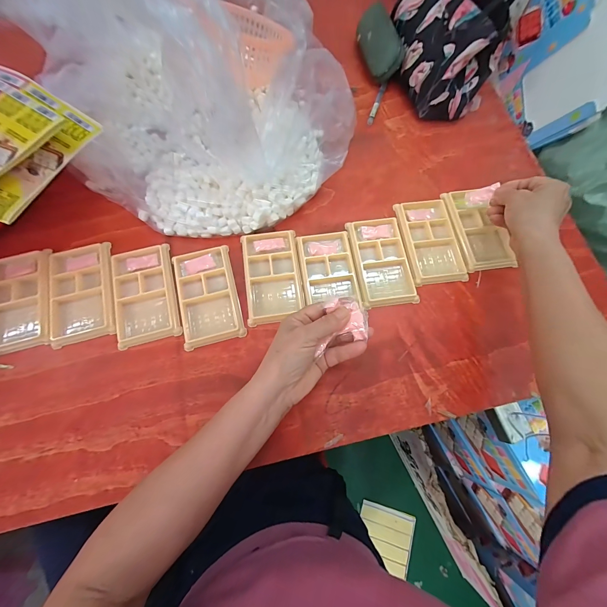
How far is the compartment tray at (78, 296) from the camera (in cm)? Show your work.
Endpoints: (79, 247), (83, 341)
Physical span ≈ 12.7 cm
Span in the image = √((83 − 79)² + (341 − 247)²) = 94 px
Focal length ≈ 270 px
Depth = focal length × physical span ÷ span in the image = 270 × 12.7 ÷ 94 = 36.5 cm
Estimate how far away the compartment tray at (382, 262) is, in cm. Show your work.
Endpoints: (372, 220), (392, 305)
Physical span ≈ 12.9 cm
Span in the image = √((392 − 372)² + (305 − 220)²) = 87 px
Depth = focal length × physical span ÷ span in the image = 270 × 12.9 ÷ 87 = 40.0 cm
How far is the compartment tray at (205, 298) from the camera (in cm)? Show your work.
Endpoints: (197, 251), (217, 342)
Physical span ≈ 12.8 cm
Span in the image = √((217 − 197)² + (342 − 251)²) = 93 px
Depth = focal length × physical span ÷ span in the image = 270 × 12.8 ÷ 93 = 37.2 cm
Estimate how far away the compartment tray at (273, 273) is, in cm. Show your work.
Endpoints: (266, 233), (277, 322)
Physical span ≈ 12.7 cm
Span in the image = √((277 − 266)² + (322 − 233)²) = 90 px
Depth = focal length × physical span ÷ span in the image = 270 × 12.7 ÷ 90 = 38.1 cm
